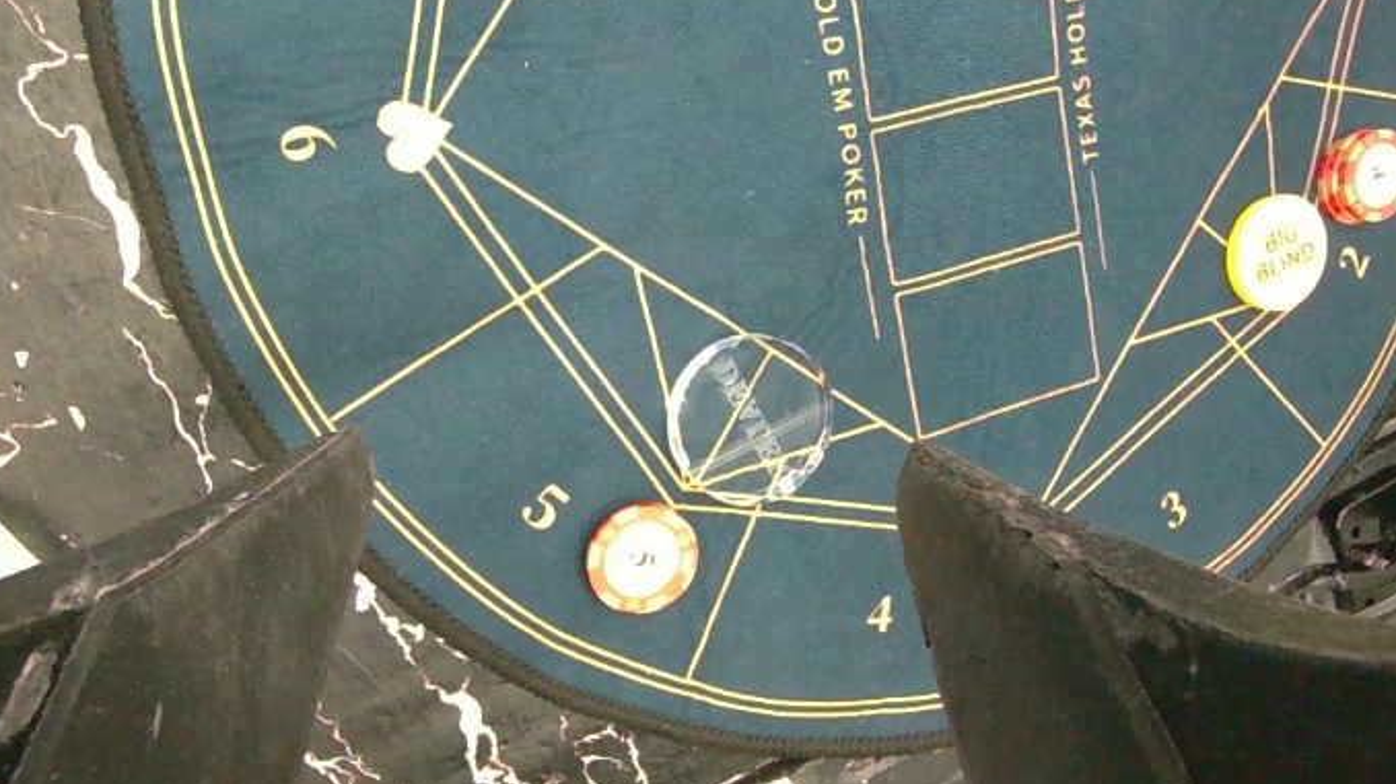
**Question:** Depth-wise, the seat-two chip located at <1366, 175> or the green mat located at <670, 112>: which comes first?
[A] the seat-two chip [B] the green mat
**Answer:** [B] the green mat

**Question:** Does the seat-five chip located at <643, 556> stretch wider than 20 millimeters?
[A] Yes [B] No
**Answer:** [A] Yes

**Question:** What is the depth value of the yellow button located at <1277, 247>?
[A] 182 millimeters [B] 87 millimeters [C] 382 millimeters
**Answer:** [C] 382 millimeters

